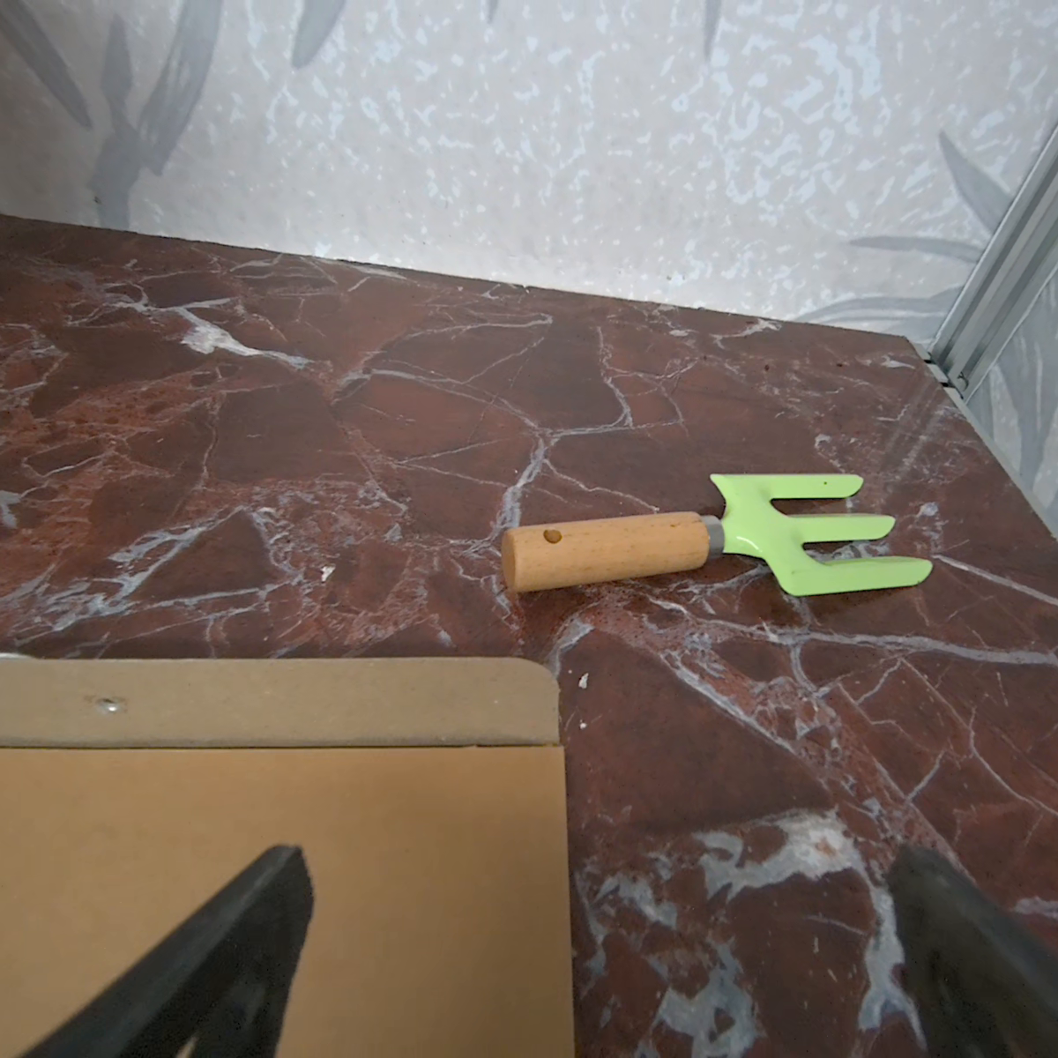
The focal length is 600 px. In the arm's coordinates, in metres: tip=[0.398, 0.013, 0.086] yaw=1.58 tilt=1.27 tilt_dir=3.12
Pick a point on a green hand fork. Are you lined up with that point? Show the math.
Green hand fork: pixel (720, 545)
Where the gripper would land if lowered straight down: (560, 987)
Gap right in the image: about 0.057 m
Gap up in the image: about 0.139 m
Image right, in the arm's axes = (cos(yaw), sin(yaw)) = (cos(1.58), sin(1.58)) = (-0.009, 1.000)
Image up, in the arm's axes = (-sin(yaw), cos(yaw)) = (-1.000, -0.009)
Move = gap right * image right + gap up * image up = 0.057 * (-0.009, 1.000) + 0.139 * (-1.000, -0.009) = (-0.140, 0.056) m
Target = tip + move = (0.398, 0.013) + (-0.140, 0.056) = (0.258, 0.069) m
Length of the move = sqrt((-0.140)^2 + 0.056^2) = 0.151 m
Lined up (within 0.02 m)? 0.151 >= 0.02, so no
